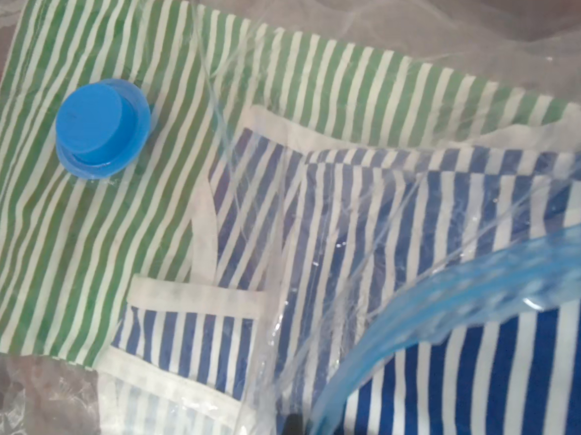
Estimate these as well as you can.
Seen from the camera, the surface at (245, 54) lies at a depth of 0.186 m.
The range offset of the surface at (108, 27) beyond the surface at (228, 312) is 0.045 m.
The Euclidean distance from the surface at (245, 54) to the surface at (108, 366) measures 0.168 m.
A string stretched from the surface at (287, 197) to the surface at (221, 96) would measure 0.064 m.
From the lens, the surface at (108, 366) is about 0.167 m away.
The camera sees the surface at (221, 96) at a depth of 0.182 m.
